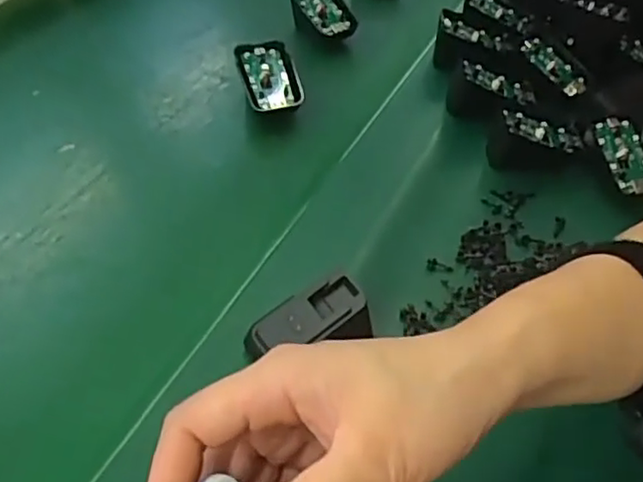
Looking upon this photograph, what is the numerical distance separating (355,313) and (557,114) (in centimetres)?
27.1

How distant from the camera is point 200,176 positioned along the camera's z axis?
0.647 m

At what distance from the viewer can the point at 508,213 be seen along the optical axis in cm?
45.4

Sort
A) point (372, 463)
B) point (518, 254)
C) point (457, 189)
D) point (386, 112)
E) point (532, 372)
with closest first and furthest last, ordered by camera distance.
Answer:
point (372, 463) → point (532, 372) → point (518, 254) → point (457, 189) → point (386, 112)

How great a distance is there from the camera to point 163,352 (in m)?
0.722

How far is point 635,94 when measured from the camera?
0.500 m

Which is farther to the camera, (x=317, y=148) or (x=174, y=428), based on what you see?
(x=317, y=148)

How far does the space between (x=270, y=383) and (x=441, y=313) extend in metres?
0.199

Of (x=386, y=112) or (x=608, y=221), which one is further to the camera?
(x=386, y=112)

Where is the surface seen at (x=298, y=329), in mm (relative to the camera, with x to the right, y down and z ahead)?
(-12, 47, 345)

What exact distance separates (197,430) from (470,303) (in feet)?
0.742

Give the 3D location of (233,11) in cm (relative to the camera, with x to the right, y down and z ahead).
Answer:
(-10.4, -27.3, 77.7)

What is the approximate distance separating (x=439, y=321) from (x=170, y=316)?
15.85 inches

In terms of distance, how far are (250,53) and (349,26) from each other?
0.111 meters

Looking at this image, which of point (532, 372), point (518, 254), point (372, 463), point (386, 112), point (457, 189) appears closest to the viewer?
point (372, 463)

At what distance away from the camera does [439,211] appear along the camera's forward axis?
0.464 meters

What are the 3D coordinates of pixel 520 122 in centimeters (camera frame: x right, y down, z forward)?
(14.7, -8.8, 47.7)

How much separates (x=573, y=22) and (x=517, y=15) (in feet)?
0.203

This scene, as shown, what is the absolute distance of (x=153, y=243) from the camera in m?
0.684

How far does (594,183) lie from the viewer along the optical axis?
0.463 metres

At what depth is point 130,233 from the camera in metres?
0.678

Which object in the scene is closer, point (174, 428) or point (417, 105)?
point (174, 428)

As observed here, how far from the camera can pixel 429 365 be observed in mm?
218
